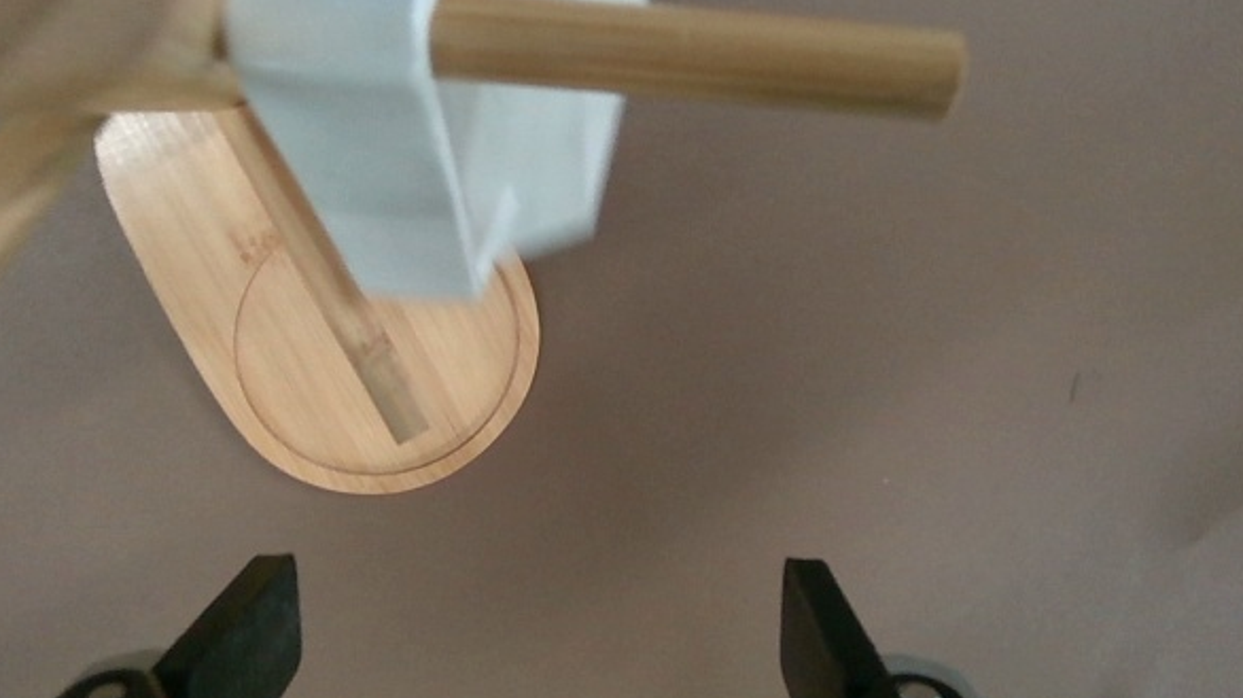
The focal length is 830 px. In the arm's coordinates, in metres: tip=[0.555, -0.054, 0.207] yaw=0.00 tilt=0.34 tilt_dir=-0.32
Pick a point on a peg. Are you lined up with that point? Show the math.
Peg: at (692, 49)
Where the gripper would land: (412, 352)
Error right in the image ≈ 0.000 m
Error up in the image ≈ 0.101 m
Image right, in the arm's axes = (cos(yaw), sin(yaw)) = (cos(0.00), sin(0.00)) = (1.000, 0.000)
Image up, in the arm's axes = (-sin(yaw), cos(yaw)) = (0.000, 1.000)
Move = error right · image right + error up · image up = 0.000 · (1.000, 0.000) + 0.101 · (0.000, 1.000) = (0.000, 0.101) m
New position = tip + move = (0.555, -0.054) + (0.000, 0.101) = (0.555, 0.047) m
Length of the move = √(0.000² + 0.101²) = 0.101 m
Lined up (within 0.02 m)? 0.101 ≥ 0.02, so no
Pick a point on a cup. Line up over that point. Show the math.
Cup: at (365, 56)
Where the gripper would land: (412, 352)
Error right in the image ≈ -0.031 m
Error up in the image ≈ 0.102 m
Image right, in the arm's axes = (cos(yaw), sin(yaw)) = (cos(0.00), sin(0.00)) = (1.000, 0.000)
Image up, in the arm's axes = (-sin(yaw), cos(yaw)) = (0.000, 1.000)
Move = error right · image right + error up · image up = -0.031 · (1.000, 0.000) + 0.102 · (0.000, 1.000) = (-0.031, 0.102) m
New position = tip + move = (0.555, -0.054) + (-0.031, 0.102) = (0.524, 0.048) m
Length of the move = √((-0.031)² + 0.102²) = 0.107 m
Lined up before moving (within 0.02 m)? 0.107 ≥ 0.02, so no
